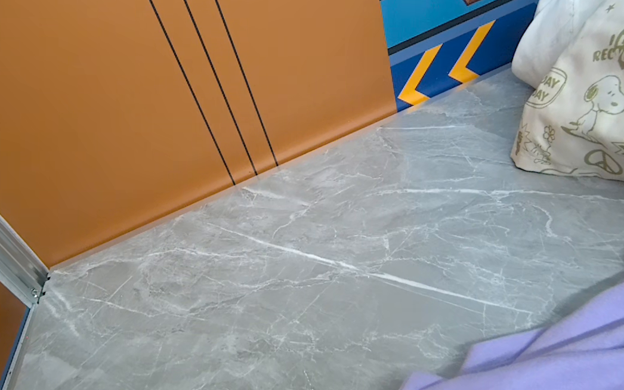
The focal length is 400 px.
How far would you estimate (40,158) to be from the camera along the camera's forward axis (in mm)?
514

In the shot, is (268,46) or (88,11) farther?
(268,46)

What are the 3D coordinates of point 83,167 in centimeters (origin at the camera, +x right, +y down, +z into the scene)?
(-32.3, -3.6, 53.8)

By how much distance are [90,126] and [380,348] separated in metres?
0.444

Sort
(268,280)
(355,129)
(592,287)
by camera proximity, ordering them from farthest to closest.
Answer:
(355,129) → (268,280) → (592,287)

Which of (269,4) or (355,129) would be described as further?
(355,129)

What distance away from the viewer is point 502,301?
349 millimetres

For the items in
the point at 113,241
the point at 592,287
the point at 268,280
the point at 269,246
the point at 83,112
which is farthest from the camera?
the point at 113,241

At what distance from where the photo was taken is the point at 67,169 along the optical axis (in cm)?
53.2

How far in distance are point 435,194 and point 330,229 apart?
4.81 inches

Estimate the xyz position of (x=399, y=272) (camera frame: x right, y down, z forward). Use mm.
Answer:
(82, 70, 395)

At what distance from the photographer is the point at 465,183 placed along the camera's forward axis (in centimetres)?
46.0

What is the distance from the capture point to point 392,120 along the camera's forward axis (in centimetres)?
60.2

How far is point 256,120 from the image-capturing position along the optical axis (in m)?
0.581

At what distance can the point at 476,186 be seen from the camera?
453 mm

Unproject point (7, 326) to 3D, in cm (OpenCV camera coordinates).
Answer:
(-42.7, 17.2, 52.3)

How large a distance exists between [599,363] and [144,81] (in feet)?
1.711

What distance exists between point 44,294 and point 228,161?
30.8 cm

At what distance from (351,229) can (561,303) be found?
20.0cm

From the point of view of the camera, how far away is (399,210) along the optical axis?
45.6cm

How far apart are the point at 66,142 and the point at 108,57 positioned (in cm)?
12.6

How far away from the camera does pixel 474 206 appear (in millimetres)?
433

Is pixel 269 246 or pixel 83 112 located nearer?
pixel 269 246
